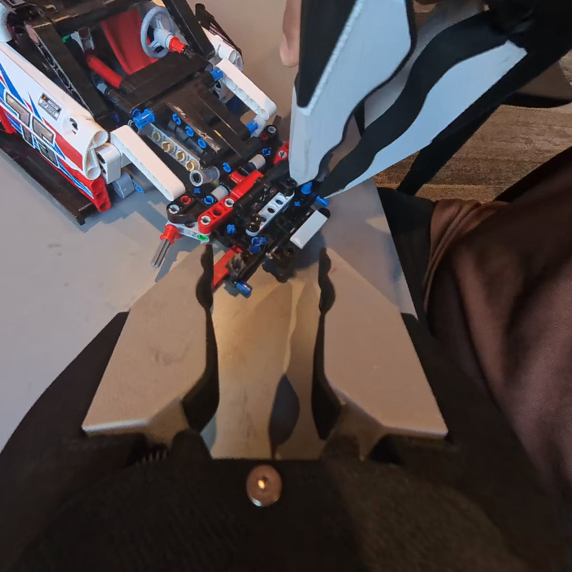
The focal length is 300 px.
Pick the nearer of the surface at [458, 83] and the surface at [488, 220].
the surface at [458, 83]
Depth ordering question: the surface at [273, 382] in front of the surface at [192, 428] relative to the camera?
no
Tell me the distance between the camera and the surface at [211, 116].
0.142 metres
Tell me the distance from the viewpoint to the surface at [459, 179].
1.289 metres
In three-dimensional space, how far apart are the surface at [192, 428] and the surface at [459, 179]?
1.505 metres
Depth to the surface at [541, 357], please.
0.201 metres
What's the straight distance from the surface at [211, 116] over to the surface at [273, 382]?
0.136 metres
